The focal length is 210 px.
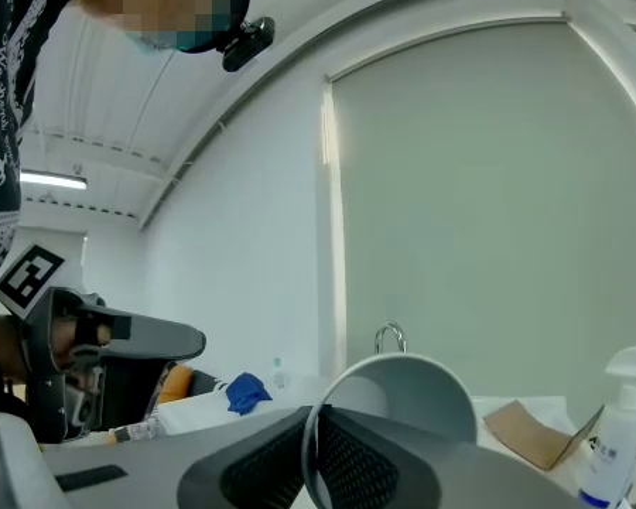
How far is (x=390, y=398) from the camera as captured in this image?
0.107m

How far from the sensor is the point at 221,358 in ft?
3.670

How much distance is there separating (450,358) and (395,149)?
0.914 meters

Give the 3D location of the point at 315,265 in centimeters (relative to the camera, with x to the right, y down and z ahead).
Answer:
(-0.8, 4.2, 83.9)

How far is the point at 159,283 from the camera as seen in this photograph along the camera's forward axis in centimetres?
214.5

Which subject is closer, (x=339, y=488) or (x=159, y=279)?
(x=339, y=488)

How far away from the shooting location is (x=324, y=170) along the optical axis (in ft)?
3.403

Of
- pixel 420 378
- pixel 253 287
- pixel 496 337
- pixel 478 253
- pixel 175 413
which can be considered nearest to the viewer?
pixel 420 378

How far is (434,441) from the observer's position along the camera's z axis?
50 millimetres

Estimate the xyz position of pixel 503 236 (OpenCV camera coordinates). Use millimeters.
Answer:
(642, -92, 610)

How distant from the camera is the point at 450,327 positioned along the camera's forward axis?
0.640 meters

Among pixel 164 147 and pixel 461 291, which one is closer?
pixel 461 291

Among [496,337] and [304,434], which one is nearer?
[304,434]

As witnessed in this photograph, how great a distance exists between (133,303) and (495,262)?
4.197m

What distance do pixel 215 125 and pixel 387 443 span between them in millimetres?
2466

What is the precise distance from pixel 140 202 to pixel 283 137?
3.113 m

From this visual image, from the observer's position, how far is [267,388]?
27.02 inches

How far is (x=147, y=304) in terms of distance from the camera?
2413mm

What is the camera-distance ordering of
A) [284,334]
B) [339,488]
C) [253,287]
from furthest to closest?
[253,287] → [284,334] → [339,488]

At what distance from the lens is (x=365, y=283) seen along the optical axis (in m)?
0.873

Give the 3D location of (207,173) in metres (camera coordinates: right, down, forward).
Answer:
(-0.993, -0.771, 1.808)

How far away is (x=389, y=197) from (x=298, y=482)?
3.167ft

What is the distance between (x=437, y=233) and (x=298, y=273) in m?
0.569
